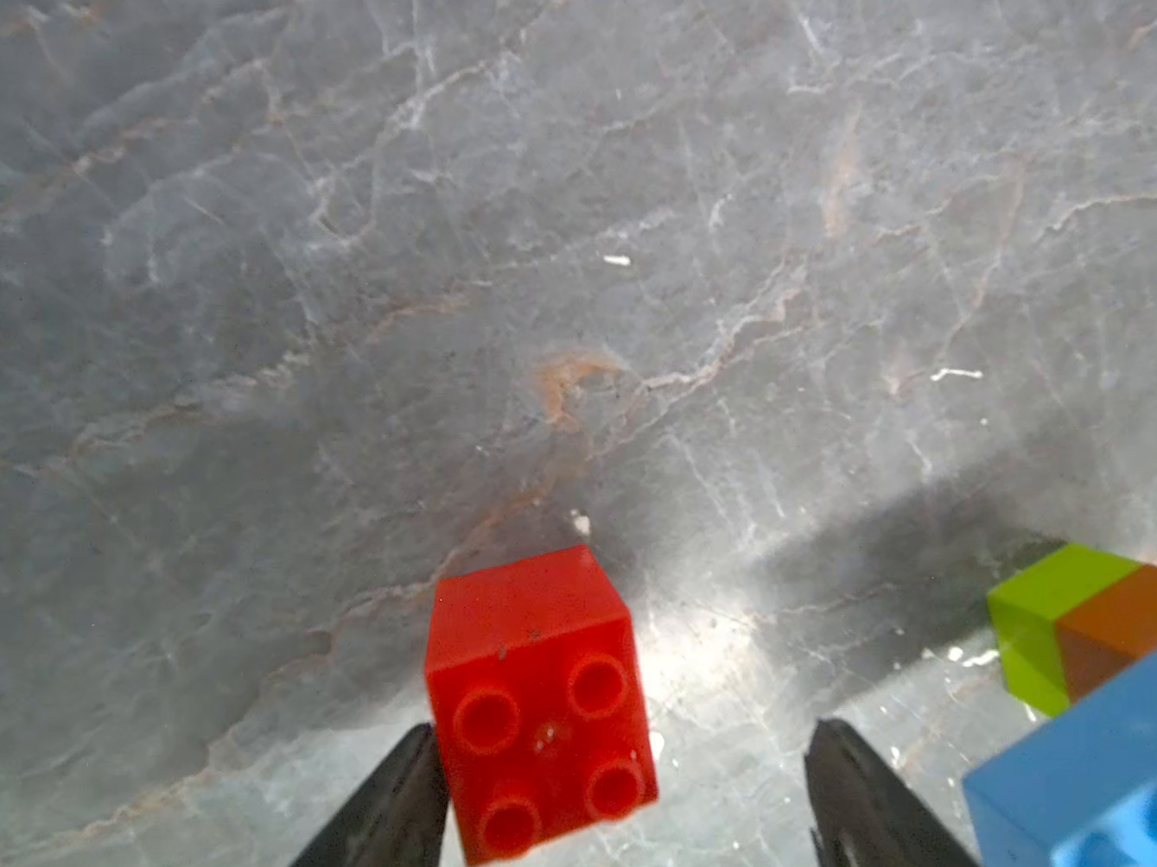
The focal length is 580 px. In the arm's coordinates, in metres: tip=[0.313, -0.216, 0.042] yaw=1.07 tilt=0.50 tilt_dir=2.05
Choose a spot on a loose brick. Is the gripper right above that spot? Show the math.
Loose brick: at (542, 700)
Where the gripper would land: (626, 771)
Error right in the picture ≈ -0.015 m
Error up in the picture ≈ 0.015 m
Picture right, in the arm's axes = (cos(yaw), sin(yaw)) = (cos(1.07), sin(1.07)) = (0.480, 0.877)
Picture up, in the arm's axes = (-sin(yaw), cos(yaw)) = (-0.877, 0.480)
Move = error right × picture right + error up × picture up = -0.015 × (0.480, 0.877) + 0.015 × (-0.877, 0.480) = (-0.020, -0.006) m
Goal = tip + move = (0.313, -0.216) + (-0.020, -0.006) = (0.293, -0.222) m
Distance to move = √((-0.020)² + (-0.006)²) = 0.021 m
Lined up (within 0.02 m)? 0.021 ≥ 0.02, so no
